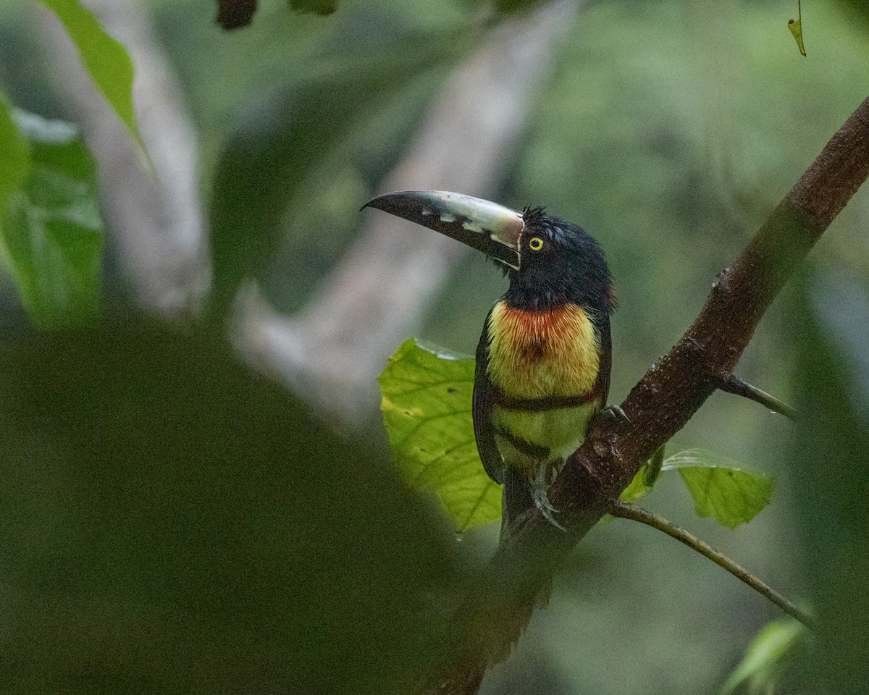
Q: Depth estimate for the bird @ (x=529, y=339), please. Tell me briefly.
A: Somewhere near 91.0 centimeters.
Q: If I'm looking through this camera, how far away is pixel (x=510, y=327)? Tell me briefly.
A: 92.4 centimeters.
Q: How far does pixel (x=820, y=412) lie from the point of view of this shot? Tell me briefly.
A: Depth: 45.3 centimeters.
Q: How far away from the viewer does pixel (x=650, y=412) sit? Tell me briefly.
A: It's roughly 65.8 centimeters from the lens.
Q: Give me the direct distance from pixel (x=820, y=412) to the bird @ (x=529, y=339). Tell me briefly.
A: Just about 46.3 centimeters.
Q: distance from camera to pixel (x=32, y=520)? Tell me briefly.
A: Maybe 44.3 centimeters.
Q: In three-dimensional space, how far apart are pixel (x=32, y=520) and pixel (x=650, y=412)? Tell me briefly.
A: Just about 31.6 centimeters.
